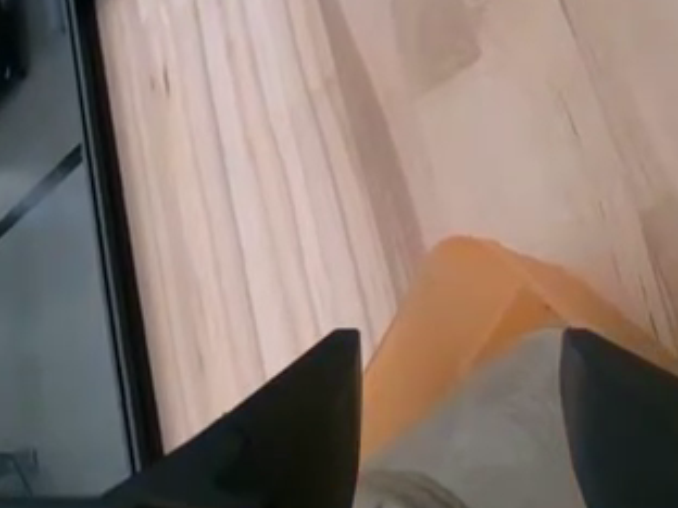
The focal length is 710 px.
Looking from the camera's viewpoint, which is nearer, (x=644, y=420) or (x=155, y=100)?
(x=644, y=420)

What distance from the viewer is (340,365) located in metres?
0.091

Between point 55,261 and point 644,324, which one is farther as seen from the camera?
point 55,261

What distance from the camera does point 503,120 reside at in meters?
0.339

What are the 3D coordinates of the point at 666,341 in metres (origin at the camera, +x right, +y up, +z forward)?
(0.135, -0.036, 0.279)

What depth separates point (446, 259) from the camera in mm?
274

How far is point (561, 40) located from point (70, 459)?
8.923 ft

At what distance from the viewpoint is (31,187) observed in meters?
3.038

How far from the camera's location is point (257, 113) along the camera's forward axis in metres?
0.478

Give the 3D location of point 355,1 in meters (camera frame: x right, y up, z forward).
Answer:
(0.010, 0.150, 0.416)

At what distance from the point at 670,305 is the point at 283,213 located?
249 millimetres

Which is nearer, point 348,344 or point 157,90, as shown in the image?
point 348,344

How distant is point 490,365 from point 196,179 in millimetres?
317

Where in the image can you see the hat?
(448, 496)

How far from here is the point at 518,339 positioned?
0.993ft

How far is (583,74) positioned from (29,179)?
309.6 centimetres

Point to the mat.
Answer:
[496,463]

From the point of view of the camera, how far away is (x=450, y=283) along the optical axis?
0.280 meters

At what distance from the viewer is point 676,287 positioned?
27.6cm
